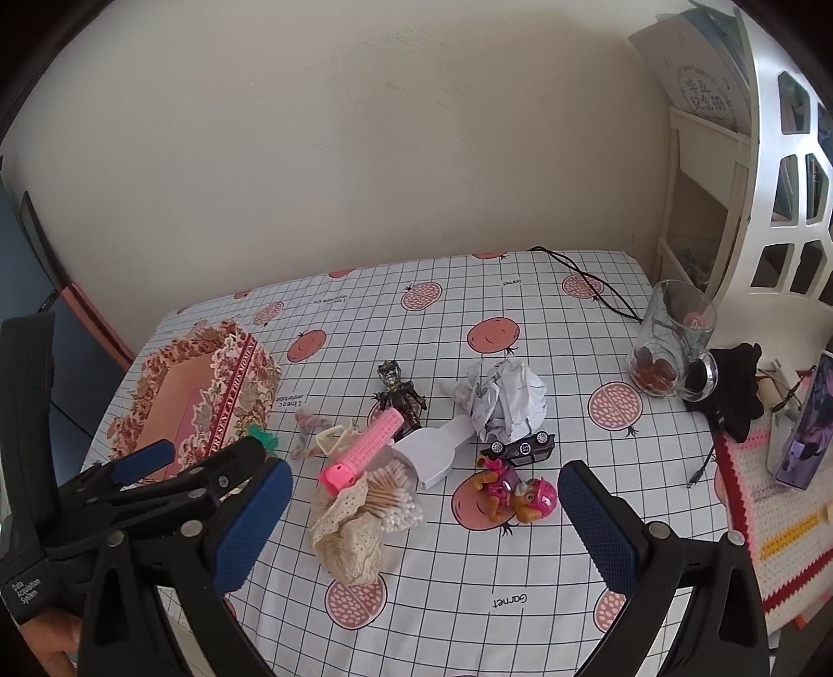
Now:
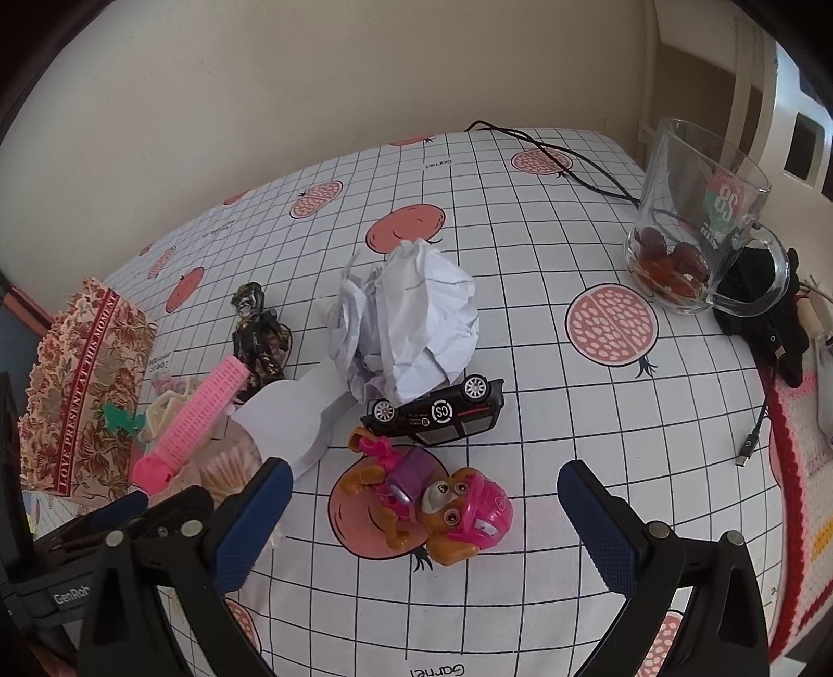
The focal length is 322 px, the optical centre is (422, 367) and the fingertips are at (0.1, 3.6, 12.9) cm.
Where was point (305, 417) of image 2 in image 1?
[442, 450]
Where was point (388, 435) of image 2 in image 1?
[499, 458]
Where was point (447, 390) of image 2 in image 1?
[528, 438]
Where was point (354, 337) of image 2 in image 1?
[491, 409]
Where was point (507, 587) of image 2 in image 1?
[552, 544]
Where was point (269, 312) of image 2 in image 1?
[409, 383]
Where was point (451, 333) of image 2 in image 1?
[536, 410]
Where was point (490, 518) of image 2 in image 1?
[548, 496]
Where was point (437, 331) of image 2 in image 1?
[531, 410]
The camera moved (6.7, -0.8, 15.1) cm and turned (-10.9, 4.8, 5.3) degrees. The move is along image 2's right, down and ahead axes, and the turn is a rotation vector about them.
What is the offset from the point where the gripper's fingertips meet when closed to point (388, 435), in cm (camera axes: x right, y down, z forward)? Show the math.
Same point in image 1: (499, 458)
Lens distortion: too large to triangulate
Estimated depth ≈ 15.3 cm
Right of the camera = (x − centre x) × depth / focal length = (388 − 422) × 15.3 / 322 = -1.6 cm
Down from the camera = (y − centre y) × depth / focal length = (435 − 367) × 15.3 / 322 = 3.2 cm
From the fingertips = (right, down, depth) − fingertips = (-1.6, 3.2, 15.3) − (0.1, 3.6, 12.9) = (-1.7, -0.4, 2.4) cm
Between the fingers? no
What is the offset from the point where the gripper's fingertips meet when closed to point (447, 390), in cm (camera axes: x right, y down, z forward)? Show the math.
Same point in image 1: (528, 438)
Lens distortion: too large to triangulate
Estimated depth ≈ 14.8 cm
Right of the camera = (x − centre x) × depth / focal length = (447 − 422) × 14.8 / 322 = 1.1 cm
Down from the camera = (y − centre y) × depth / focal length = (390 − 367) × 14.8 / 322 = 1.1 cm
From the fingertips = (right, down, depth) − fingertips = (1.1, 1.1, 14.8) − (0.1, 3.6, 12.9) = (1.0, -2.5, 1.9) cm
Between the fingers? no
